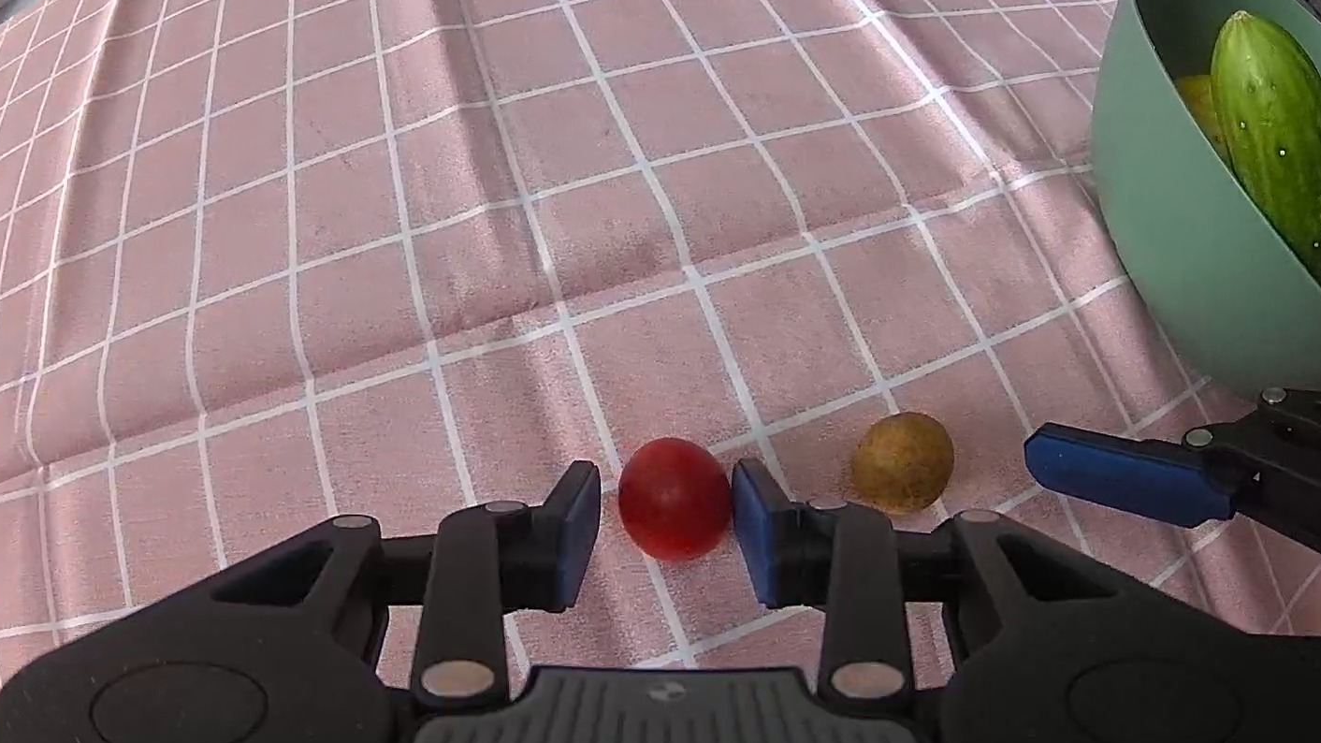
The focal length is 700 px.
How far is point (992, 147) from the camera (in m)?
0.223
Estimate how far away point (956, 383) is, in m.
0.188
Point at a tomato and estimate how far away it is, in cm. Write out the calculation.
Position in the image: (674, 486)
Edge pixels: (674, 438), (674, 560)
Apparent size = 560 - 438 = 122 px
Actual size ≈ 2.7 cm
Depth = focal length * actual size / apparent size = 700 * 2.7 / 122 = 15.5 cm
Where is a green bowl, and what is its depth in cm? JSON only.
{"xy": [1214, 274], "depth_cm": 15.1}
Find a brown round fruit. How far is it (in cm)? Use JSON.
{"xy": [903, 460], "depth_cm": 15.5}
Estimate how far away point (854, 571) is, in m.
0.081
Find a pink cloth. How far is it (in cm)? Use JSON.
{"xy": [498, 156], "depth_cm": 21.5}
